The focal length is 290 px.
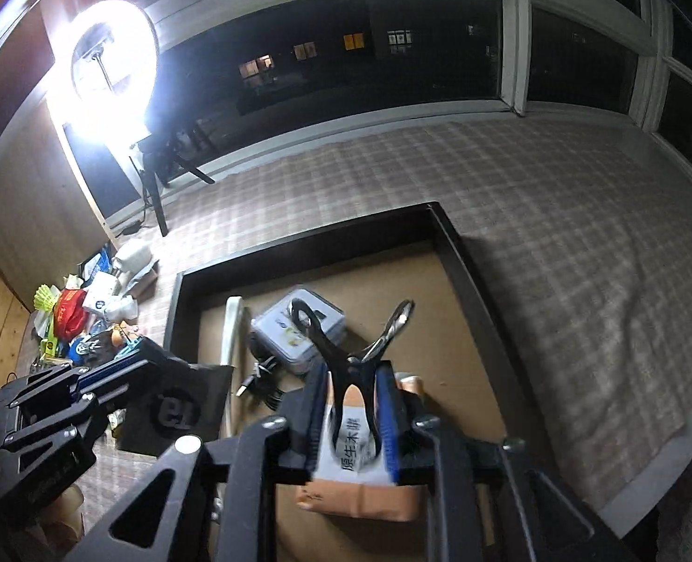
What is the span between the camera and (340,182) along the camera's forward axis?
0.432m

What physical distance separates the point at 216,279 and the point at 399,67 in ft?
1.757

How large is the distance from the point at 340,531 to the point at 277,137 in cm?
64.8

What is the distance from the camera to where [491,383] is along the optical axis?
0.218m

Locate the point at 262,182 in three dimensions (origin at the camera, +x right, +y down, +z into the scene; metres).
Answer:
(-0.149, -0.178, 0.480)

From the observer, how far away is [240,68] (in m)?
0.414

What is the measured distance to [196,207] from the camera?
48.5 centimetres

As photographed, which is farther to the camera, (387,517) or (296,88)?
(296,88)

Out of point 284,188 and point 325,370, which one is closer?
point 325,370

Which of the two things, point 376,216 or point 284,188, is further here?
point 284,188

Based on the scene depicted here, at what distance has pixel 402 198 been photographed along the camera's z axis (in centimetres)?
38.2

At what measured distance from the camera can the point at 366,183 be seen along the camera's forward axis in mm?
416

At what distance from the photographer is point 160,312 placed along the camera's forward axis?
1.133 ft

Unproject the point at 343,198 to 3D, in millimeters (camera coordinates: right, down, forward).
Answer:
(-4, -119, 404)

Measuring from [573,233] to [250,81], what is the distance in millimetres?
608

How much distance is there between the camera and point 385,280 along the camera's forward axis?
305 millimetres

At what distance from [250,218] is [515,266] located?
14.75 inches
